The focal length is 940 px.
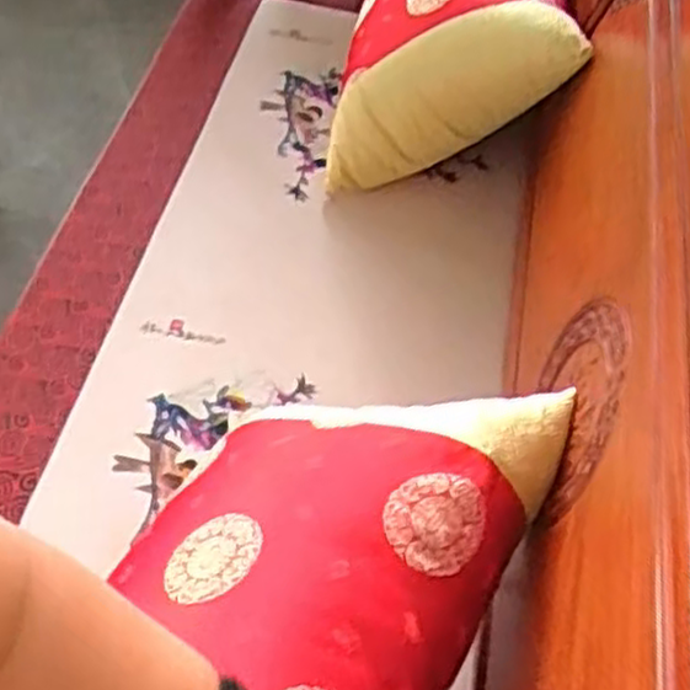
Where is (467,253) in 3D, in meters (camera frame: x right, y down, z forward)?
(0.158, -0.117, 1.204)

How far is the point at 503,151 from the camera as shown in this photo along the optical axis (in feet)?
4.177

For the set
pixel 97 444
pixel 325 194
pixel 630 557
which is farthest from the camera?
pixel 325 194

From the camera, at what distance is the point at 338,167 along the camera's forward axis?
1270mm

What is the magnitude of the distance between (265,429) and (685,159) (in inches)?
16.17

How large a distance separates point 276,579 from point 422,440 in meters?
0.158

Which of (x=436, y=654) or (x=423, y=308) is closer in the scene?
(x=436, y=654)

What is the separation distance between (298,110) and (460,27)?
0.329 meters

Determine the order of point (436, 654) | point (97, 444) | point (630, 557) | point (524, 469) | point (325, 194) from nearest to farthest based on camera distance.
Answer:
point (630, 557) < point (436, 654) < point (524, 469) < point (97, 444) < point (325, 194)

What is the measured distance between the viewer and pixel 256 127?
1340mm

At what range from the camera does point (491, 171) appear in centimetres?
128.5

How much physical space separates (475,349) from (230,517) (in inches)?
19.17

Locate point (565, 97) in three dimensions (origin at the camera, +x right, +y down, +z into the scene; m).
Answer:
(0.275, -0.309, 1.173)

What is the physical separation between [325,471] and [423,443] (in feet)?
0.260

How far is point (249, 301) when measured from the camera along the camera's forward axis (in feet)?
3.718

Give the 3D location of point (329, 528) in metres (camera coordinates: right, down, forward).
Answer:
(-0.012, 0.133, 0.683)

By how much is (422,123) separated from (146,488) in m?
0.586

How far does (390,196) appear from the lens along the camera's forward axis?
1276mm

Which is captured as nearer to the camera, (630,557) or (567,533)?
(630,557)

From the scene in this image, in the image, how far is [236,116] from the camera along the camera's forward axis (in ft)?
4.434

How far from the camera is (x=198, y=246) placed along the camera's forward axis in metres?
1.155

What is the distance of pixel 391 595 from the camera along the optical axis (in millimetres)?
658

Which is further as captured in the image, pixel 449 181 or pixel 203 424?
pixel 449 181
